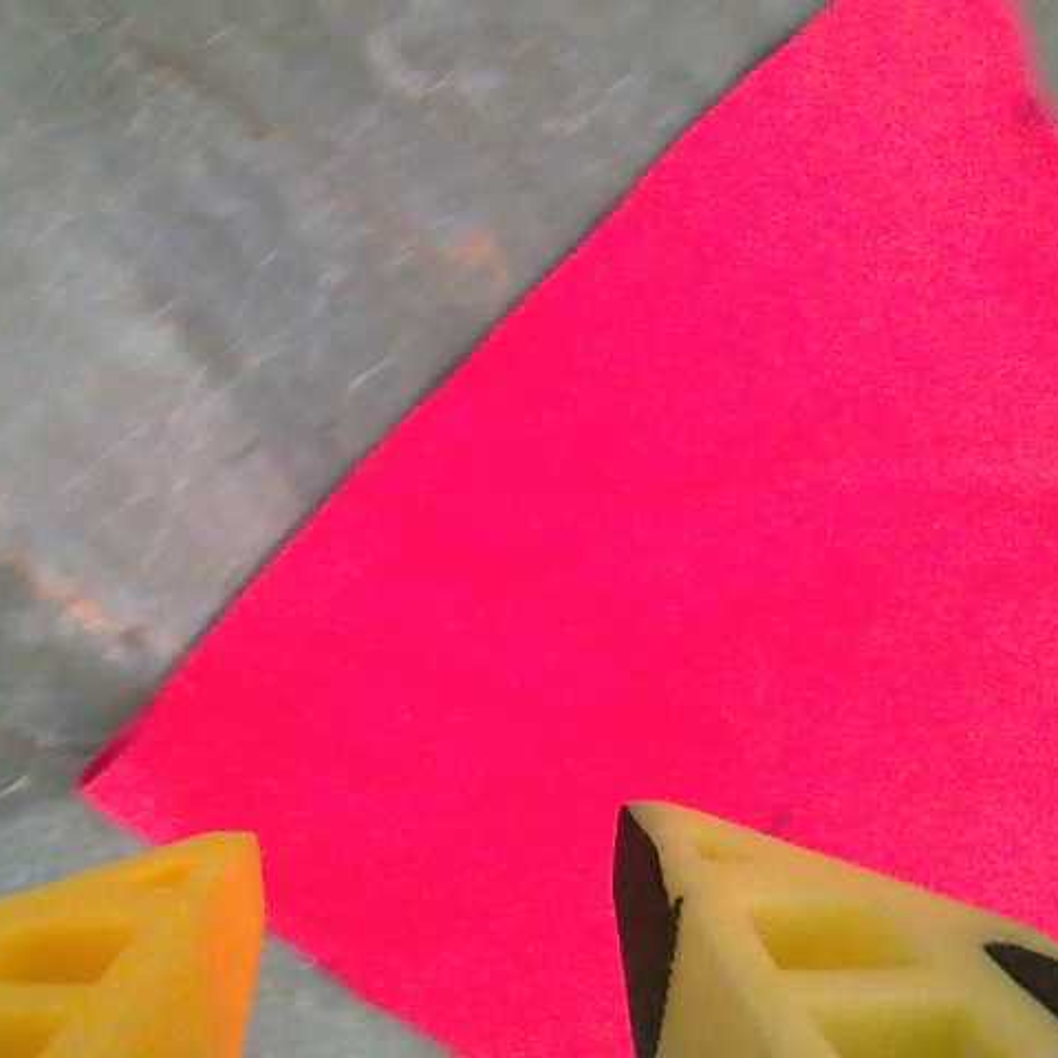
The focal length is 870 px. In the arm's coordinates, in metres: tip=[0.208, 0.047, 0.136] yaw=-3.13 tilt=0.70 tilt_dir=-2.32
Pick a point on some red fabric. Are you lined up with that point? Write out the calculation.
Red fabric: pixel (757, 538)
Where the gripper would land if lowered straight down: (173, 696)
Gap right in the picture ≈ 0.192 m
Gap up in the picture ≈ 0.036 m
Picture right, in the arm's axes = (cos(yaw), sin(yaw)) = (cos(-3.13), sin(-3.13)) = (-1.000, -0.012)
Picture up, in the arm's axes = (-sin(yaw), cos(yaw)) = (0.012, -1.000)
Move = gap right · picture right + gap up · picture up = 0.192 · (-1.000, -0.012) + 0.036 · (0.012, -1.000) = (-0.192, -0.038) m
Goal = tip + move = (0.208, 0.047) + (-0.192, -0.038) = (0.016, 0.009) m
Distance to move = √((-0.192)² + (-0.038)²) = 0.196 m
Lined up (within 0.02 m)? 0.196 ≥ 0.02, so no
